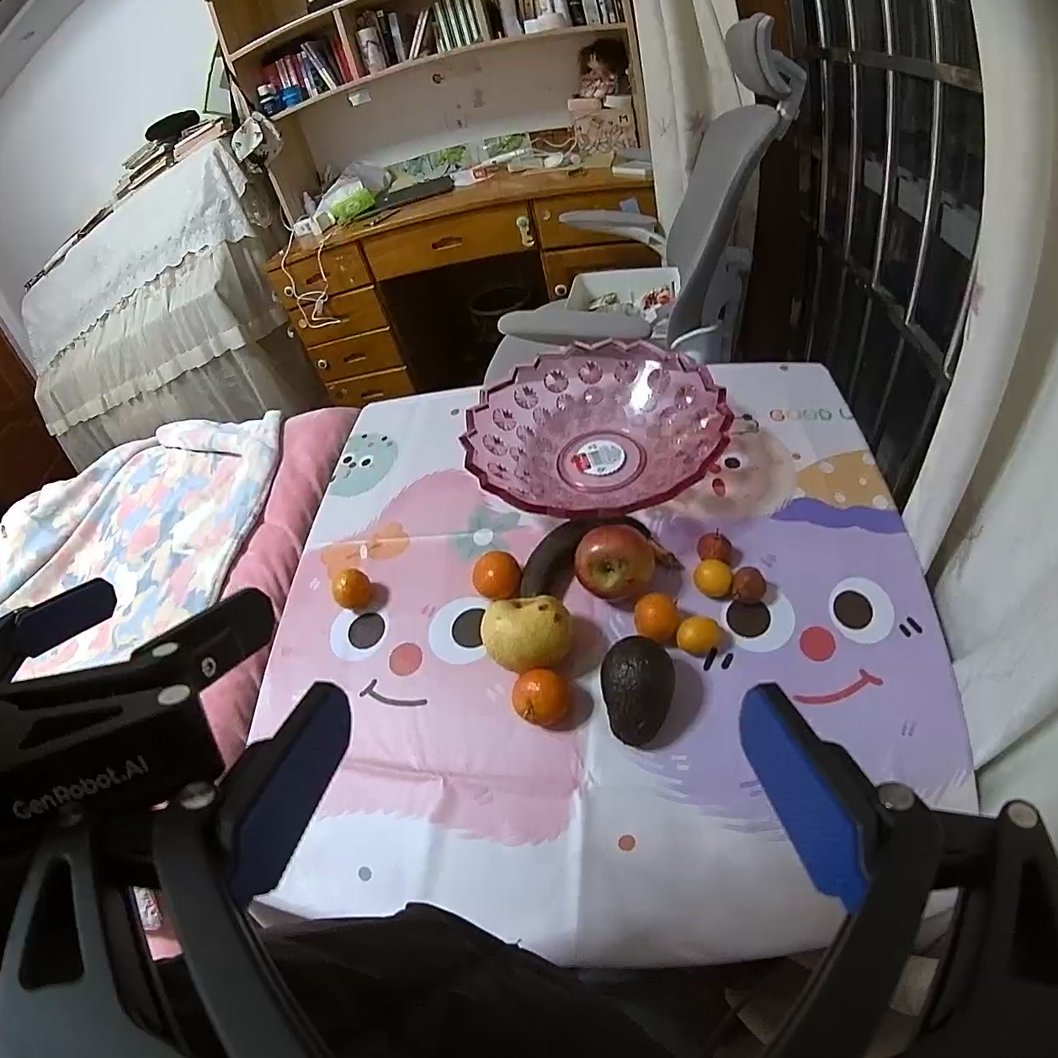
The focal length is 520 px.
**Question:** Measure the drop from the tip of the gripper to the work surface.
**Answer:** around 27.8 centimeters

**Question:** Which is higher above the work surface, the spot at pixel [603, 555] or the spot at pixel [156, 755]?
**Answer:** the spot at pixel [156, 755]

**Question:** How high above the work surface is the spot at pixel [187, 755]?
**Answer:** around 32.7 centimeters

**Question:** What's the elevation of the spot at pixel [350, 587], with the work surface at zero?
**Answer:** around 3.1 centimeters

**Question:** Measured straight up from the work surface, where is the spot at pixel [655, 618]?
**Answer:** around 3.3 centimeters

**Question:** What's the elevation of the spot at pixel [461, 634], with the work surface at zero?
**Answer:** around 0.0 centimeters

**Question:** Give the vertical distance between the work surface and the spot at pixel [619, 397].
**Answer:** around 2.1 centimeters

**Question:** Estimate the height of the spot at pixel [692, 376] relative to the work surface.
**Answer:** around 5.9 centimeters

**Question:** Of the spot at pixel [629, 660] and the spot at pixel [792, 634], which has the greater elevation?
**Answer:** the spot at pixel [629, 660]

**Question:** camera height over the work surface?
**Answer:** around 40.1 centimeters

